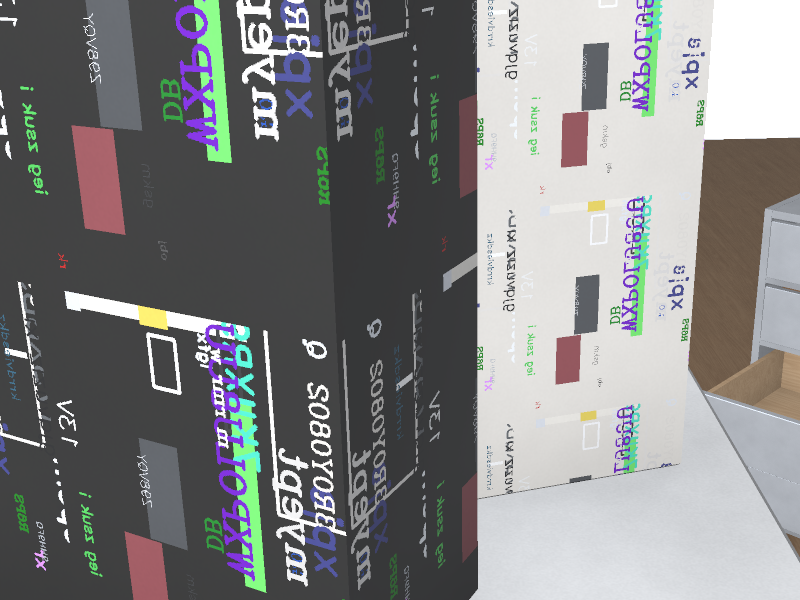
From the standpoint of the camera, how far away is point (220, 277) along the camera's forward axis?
0.20 m

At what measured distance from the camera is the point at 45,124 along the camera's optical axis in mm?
206

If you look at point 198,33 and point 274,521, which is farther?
point 274,521

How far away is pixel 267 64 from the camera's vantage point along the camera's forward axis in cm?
17.7

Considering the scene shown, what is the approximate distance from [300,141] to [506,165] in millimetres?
103

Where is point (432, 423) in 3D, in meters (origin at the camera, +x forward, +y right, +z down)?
(0.227, 0.007, 0.025)

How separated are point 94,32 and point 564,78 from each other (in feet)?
0.40

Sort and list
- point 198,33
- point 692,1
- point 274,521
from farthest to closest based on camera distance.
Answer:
1. point 692,1
2. point 274,521
3. point 198,33

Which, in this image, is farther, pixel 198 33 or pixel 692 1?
pixel 692 1

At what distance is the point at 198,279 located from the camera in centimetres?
19.9

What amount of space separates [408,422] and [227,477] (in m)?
0.04

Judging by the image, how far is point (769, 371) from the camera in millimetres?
1878

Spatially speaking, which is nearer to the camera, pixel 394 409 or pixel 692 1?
pixel 394 409

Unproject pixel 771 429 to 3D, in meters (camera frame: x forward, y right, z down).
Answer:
(1.628, 0.549, 0.191)

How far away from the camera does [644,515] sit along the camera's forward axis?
29.4 cm

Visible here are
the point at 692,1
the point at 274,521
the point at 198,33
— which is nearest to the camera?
the point at 198,33

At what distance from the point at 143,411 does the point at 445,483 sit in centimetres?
6.6

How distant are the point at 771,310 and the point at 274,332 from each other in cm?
174.3

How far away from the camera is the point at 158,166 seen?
0.20 metres

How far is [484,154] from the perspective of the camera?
0.27m

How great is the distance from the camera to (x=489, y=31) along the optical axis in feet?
0.85

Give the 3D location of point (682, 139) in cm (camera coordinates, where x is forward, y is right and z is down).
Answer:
(28.4, 7.3, -4.1)

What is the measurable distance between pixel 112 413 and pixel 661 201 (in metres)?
0.15
